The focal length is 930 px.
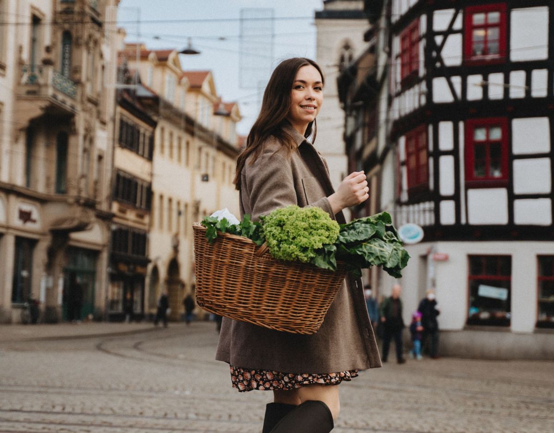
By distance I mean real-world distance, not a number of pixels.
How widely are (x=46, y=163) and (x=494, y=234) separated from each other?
1870 centimetres

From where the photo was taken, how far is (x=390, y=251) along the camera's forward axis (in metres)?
3.13

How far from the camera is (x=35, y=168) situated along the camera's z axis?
34.5 m

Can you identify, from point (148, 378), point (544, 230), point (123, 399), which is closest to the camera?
point (123, 399)

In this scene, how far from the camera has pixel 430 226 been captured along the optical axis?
24547 millimetres

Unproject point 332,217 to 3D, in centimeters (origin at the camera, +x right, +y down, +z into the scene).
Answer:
(20, 0, 332)

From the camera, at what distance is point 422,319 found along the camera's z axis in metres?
23.1

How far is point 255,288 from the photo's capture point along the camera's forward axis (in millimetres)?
3152

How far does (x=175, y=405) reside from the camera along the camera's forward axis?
367 inches

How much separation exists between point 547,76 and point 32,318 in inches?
766

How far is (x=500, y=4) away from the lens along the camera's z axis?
23875 mm

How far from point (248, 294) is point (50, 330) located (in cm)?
2760

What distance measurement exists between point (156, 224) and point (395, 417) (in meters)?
44.1

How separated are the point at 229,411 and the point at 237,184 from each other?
5.61 metres

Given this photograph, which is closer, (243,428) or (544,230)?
(243,428)

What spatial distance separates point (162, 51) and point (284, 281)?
176 feet

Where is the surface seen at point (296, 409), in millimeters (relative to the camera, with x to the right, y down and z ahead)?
(70, 685, 3326)

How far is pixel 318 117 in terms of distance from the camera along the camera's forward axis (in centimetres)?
5356

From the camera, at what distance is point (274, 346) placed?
3365 millimetres

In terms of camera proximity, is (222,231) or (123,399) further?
(123,399)

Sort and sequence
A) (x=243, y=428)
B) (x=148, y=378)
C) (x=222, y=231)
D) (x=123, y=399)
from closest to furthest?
(x=222, y=231) < (x=243, y=428) < (x=123, y=399) < (x=148, y=378)

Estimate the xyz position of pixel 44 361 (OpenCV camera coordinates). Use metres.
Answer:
(-3.88, 2.42, 15.59)

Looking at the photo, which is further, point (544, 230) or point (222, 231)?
point (544, 230)
